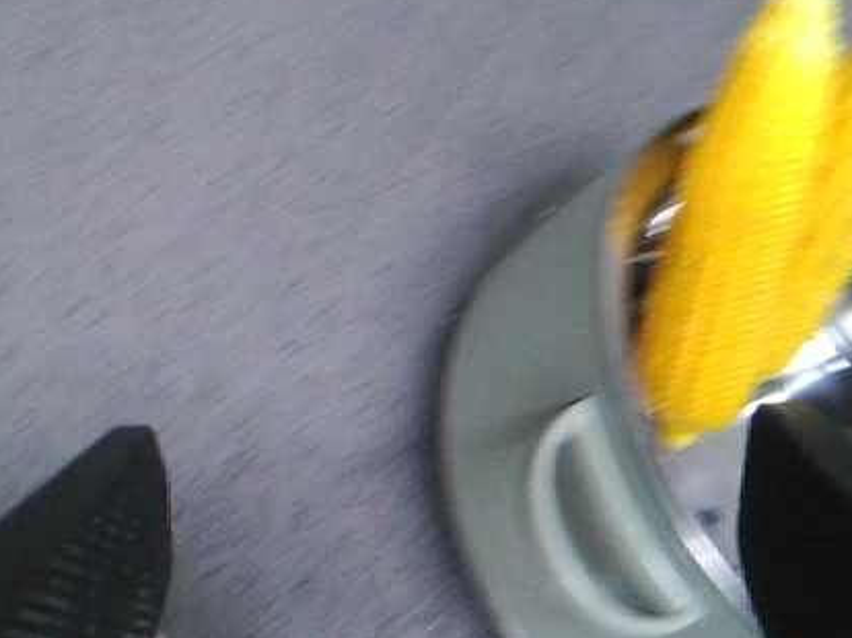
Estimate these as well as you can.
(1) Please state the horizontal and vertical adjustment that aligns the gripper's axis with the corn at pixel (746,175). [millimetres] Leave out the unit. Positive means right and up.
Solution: 110, -46
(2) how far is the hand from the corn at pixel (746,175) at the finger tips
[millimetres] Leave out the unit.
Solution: 269
